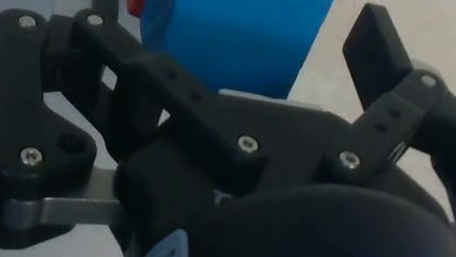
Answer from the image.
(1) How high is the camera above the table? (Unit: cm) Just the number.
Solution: 29.8
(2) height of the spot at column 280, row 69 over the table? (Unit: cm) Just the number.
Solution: 11.3
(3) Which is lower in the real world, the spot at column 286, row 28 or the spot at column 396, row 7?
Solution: spot at column 396, row 7
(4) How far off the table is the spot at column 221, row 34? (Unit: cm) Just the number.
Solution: 11.2
